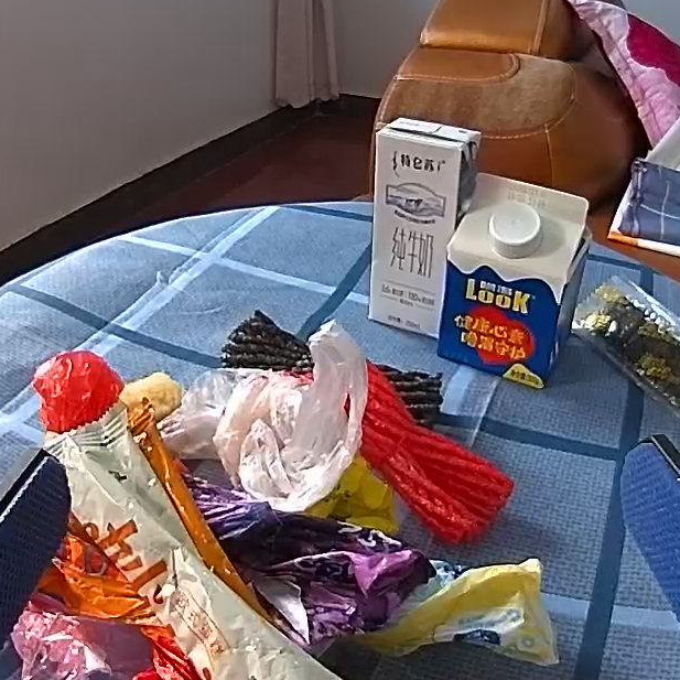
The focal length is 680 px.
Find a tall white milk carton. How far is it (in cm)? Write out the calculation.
Position in the image: (417, 229)
Opposite edges: (414, 332), (427, 123)
Size in pixels = √((427 - 414)² + (332 - 123)²) = 209 px
True size ≈ 13.6 cm
Depth = focal length · true size / size in pixels = 680 · 13.6 / 209 = 44.2 cm
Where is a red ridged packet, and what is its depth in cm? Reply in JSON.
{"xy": [431, 466], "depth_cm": 30.0}
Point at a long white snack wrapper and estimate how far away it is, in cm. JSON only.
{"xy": [194, 582], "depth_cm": 19.1}
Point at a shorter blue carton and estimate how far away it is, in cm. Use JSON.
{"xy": [508, 295], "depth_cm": 38.3}
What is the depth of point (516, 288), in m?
0.379
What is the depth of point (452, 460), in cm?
29.9
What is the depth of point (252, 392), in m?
0.288
